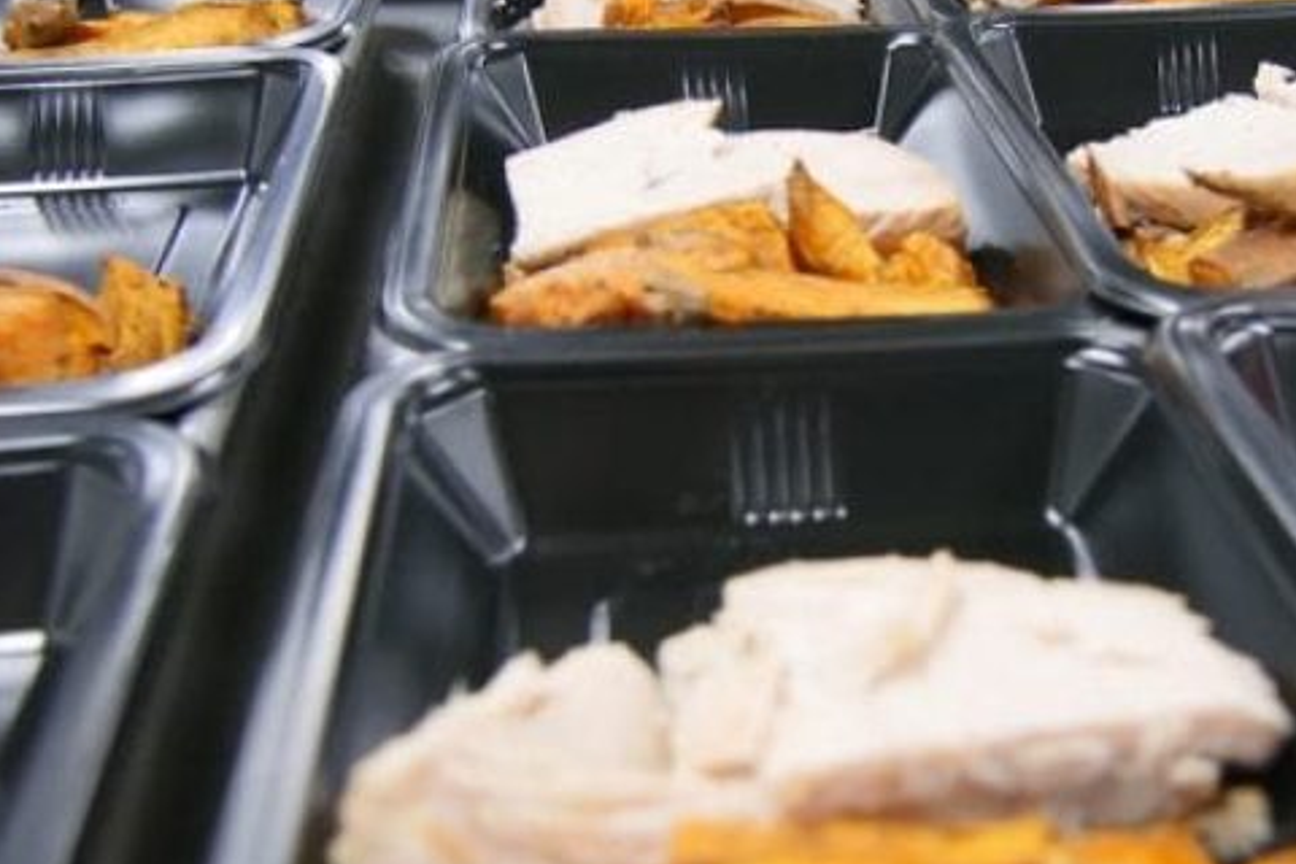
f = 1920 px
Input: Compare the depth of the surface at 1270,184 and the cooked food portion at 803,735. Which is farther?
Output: surface at 1270,184
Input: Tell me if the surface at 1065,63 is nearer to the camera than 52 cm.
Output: Yes.
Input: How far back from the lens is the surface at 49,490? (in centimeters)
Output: 24.5
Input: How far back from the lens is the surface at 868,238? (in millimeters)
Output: 305
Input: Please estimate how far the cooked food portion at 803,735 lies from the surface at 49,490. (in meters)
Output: 0.104
